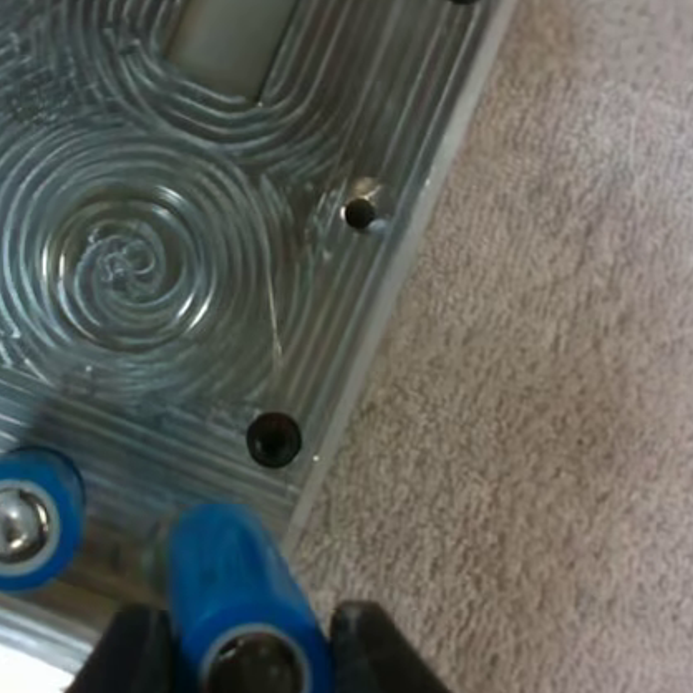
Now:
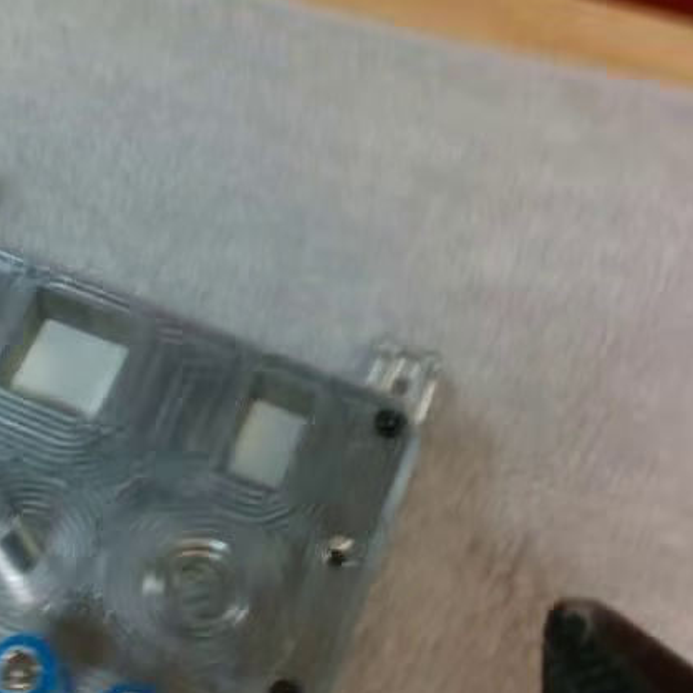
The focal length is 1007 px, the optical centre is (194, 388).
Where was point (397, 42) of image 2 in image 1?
out of view
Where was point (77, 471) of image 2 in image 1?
out of view
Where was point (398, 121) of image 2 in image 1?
out of view
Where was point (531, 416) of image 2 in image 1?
out of view
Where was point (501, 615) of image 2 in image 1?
[567, 291]
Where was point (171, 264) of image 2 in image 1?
out of view
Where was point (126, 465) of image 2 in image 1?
out of view
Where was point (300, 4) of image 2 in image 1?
out of view
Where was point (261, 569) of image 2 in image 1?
[235, 232]
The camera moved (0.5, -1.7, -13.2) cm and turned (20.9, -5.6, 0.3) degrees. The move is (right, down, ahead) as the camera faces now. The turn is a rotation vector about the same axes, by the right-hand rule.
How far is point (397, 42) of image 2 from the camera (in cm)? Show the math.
Same point in image 1: out of view, so can't triangulate
Depth by eye ≈ 45.1 cm
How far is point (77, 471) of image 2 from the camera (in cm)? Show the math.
Same point in image 1: out of view, so can't triangulate
Depth by eye ≈ 32.5 cm
